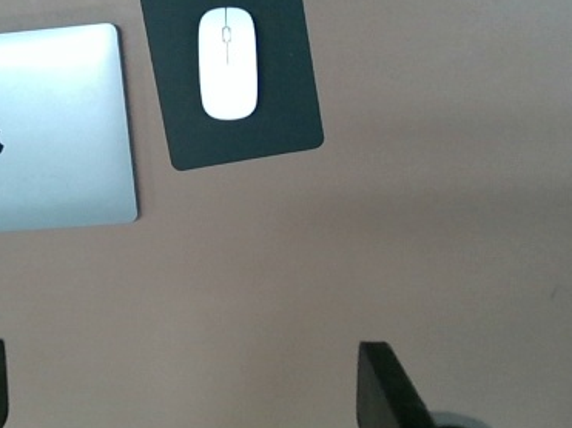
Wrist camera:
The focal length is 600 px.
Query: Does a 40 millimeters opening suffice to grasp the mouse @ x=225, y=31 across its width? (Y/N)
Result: N
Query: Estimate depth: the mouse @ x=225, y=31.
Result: Roughly 60.1 centimeters from the viewpoint.
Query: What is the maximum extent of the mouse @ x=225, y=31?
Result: Roughly 11.5 centimeters.
